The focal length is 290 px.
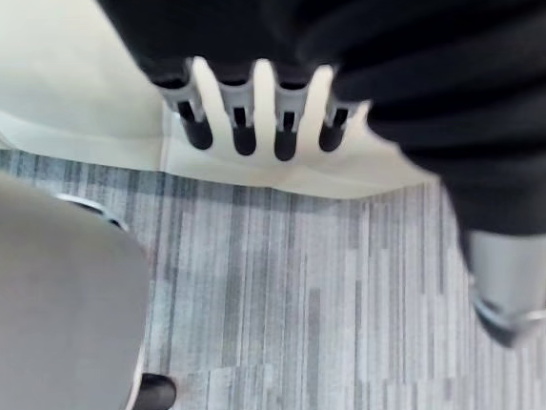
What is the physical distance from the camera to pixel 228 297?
554 mm

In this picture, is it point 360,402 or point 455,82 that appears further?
point 360,402

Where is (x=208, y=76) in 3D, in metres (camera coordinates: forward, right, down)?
(0.230, -0.051, -0.100)

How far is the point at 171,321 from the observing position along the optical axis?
0.513 m

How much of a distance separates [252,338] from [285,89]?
51.9 cm

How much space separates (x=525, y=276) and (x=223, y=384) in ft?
1.836

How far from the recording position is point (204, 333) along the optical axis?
1.740ft

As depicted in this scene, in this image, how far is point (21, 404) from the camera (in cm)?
9.9

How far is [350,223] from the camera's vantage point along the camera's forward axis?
2.224 ft

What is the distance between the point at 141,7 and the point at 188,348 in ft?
1.812

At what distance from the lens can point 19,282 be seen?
0.104m

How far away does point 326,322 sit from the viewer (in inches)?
24.56

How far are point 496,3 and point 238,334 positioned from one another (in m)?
0.587

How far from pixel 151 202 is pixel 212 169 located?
0.617ft

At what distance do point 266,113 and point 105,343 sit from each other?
20.5cm

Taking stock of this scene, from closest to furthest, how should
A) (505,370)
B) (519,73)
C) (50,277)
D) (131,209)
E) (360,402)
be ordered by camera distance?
(519,73) → (50,277) → (131,209) → (360,402) → (505,370)

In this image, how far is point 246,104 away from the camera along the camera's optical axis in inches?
6.58

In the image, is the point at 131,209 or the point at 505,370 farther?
the point at 505,370

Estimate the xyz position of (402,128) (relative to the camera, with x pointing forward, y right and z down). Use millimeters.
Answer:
(91, 41, -24)

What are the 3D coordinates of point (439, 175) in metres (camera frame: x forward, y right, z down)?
(0.099, 0.058, -0.010)

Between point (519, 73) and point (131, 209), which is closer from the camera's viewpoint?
point (519, 73)

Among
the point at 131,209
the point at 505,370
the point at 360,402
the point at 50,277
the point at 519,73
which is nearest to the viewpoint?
the point at 519,73

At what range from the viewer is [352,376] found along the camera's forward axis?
2.071 feet
